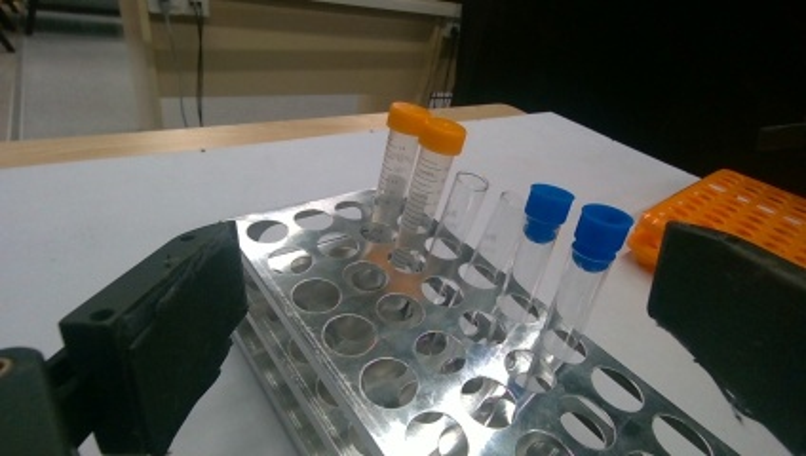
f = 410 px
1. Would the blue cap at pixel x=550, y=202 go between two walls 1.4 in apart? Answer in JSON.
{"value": true}
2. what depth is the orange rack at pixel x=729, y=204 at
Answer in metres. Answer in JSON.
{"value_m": 0.394}
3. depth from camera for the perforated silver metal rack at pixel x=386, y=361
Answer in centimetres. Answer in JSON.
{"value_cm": 14.3}
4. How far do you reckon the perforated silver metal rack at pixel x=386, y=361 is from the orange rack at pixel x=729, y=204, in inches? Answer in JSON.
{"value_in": 16.3}
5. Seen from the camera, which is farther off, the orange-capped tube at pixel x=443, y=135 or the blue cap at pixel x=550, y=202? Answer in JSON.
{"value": "orange-capped tube"}
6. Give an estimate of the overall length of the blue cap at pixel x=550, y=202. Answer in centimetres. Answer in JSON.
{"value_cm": 2.2}
